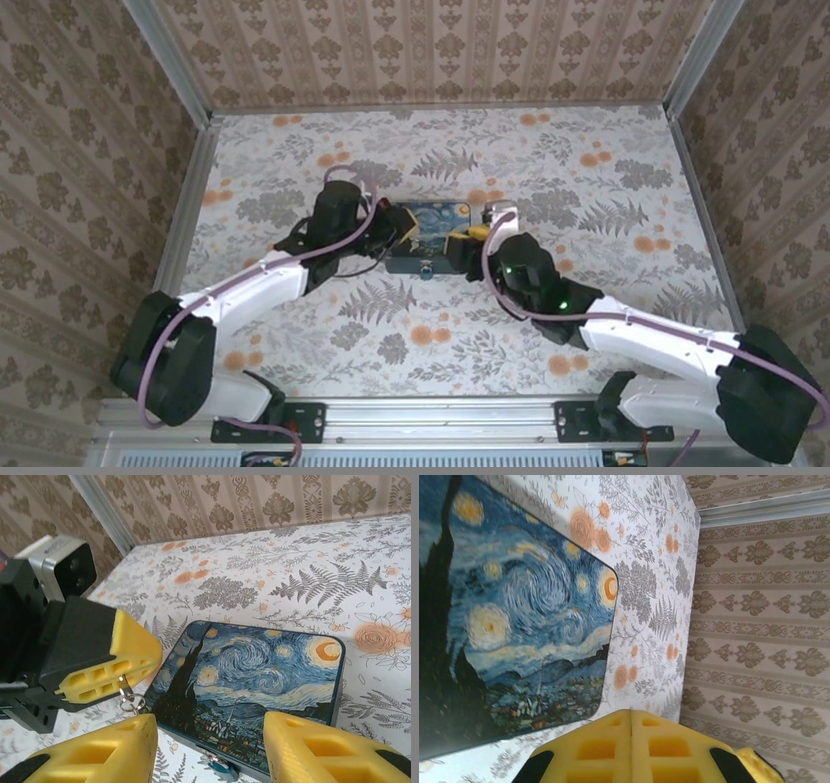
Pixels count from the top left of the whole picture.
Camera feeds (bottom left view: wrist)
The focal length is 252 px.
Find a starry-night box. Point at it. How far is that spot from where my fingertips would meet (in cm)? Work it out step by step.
Where the fingertips would meet: at (210, 724), depth: about 9.3 cm
Starry-night box: at (257, 680), depth: about 22.4 cm
Forward = object depth - fingertip depth = 22.4 - 9.3 = 13.1 cm
Right of the fingertips: about 4.3 cm
Down from the fingertips: about 1.0 cm
Straight-line distance = sqrt(forward^2 + right^2 + down^2) = sqrt(13.1^2 + 4.3^2 + 1.0^2) = 13.8 cm
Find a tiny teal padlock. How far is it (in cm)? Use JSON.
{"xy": [225, 768], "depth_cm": 22.5}
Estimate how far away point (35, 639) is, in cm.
14.5
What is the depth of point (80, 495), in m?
0.692
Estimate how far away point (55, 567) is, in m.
0.177
